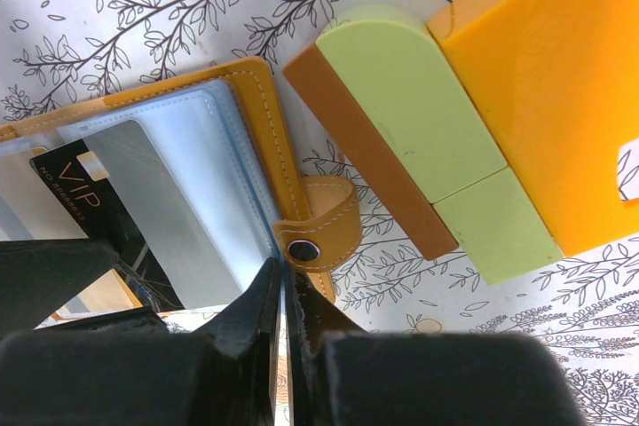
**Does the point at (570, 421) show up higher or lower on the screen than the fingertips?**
lower

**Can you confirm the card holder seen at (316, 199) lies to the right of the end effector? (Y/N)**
Y

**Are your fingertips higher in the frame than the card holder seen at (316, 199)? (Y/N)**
N

